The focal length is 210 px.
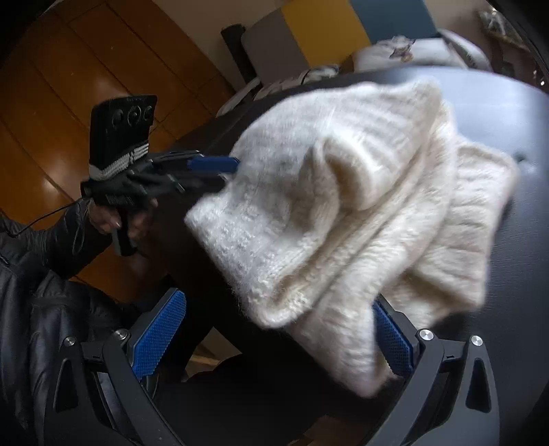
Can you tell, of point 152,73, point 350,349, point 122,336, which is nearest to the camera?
point 122,336

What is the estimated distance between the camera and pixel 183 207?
1.227 feet

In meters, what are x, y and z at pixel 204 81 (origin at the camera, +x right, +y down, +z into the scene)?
(-0.543, -1.216, 1.354)

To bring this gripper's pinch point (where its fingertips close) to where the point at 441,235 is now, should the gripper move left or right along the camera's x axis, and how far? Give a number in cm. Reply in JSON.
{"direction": "right", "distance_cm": 10.1}

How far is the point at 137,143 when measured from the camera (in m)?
0.16

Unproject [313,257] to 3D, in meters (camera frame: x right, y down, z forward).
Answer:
(0.022, 0.014, 0.105)

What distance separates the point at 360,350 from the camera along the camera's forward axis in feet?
0.27

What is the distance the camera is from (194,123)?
1.38 meters

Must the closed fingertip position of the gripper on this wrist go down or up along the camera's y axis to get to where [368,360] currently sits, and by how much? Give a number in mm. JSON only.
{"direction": "down", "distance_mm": 26}

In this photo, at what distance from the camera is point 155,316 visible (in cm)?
7.8

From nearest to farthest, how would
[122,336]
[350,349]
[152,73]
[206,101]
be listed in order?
[122,336]
[350,349]
[152,73]
[206,101]

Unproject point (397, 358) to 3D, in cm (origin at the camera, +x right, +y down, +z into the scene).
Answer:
(5.2, 5.3, 6.3)

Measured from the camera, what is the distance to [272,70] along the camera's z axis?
1.04 m

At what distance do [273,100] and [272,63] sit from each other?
0.86 metres

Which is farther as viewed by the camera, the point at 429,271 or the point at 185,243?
the point at 185,243

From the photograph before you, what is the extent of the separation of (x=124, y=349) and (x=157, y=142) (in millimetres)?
1490

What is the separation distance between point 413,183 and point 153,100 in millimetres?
228

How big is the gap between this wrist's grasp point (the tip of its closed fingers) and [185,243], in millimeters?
208

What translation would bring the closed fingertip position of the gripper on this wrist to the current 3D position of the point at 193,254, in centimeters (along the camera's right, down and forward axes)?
(-10.4, -0.4, 13.6)

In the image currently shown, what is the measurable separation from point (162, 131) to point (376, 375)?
1.58m

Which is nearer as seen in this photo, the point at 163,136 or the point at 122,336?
the point at 122,336

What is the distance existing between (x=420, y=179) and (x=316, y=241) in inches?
2.97

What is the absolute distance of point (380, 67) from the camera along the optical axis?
55.2cm

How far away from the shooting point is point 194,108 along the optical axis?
1.35 metres

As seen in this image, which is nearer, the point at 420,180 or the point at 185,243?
the point at 420,180

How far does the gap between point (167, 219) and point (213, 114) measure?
4.736 ft

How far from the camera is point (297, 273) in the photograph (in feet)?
0.34
